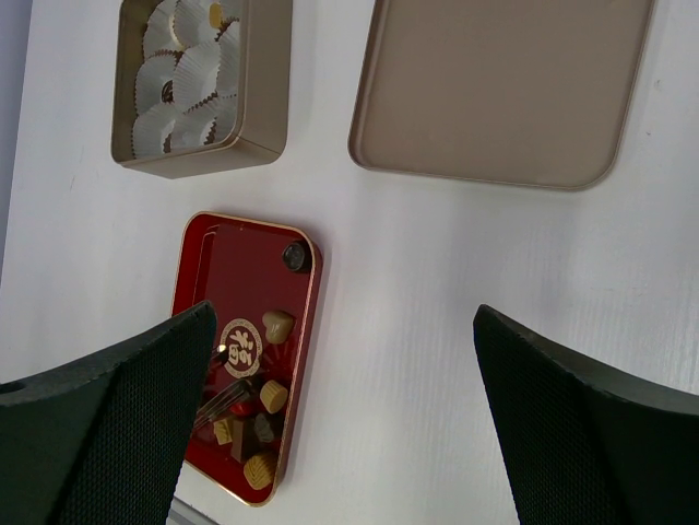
How far from the camera would you say point (212, 289) is? Reply in plain English.
About 423 mm from the camera.
Find the distance between point (382, 36) and the camera. Reply in plain English.
About 342 mm.
How far is point (49, 95) away from point (295, 377)? Reply in plain English.
About 612 mm apart.
Determine whether point (295, 377) is positioned at a distance of less than 600 mm from the camera.
yes
which one is more distant point (507, 372) or point (544, 406)
Reply in plain English.
The more distant is point (507, 372).
